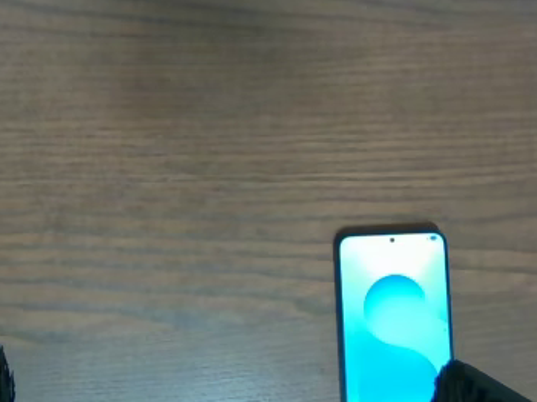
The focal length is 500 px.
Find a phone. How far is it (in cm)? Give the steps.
Pixel: (392, 258)
Opposite edges: (340, 354), (452, 348)
Size in the image = √((452 - 340)² + (354 - 348)²) = 112 px
Physical size ≈ 7.5 cm
Depth = focal length × physical size / size in the image = 500 × 7.5 / 112 = 33.5 cm
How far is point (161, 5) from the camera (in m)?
0.329
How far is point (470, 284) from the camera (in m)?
0.340
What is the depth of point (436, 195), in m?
0.341
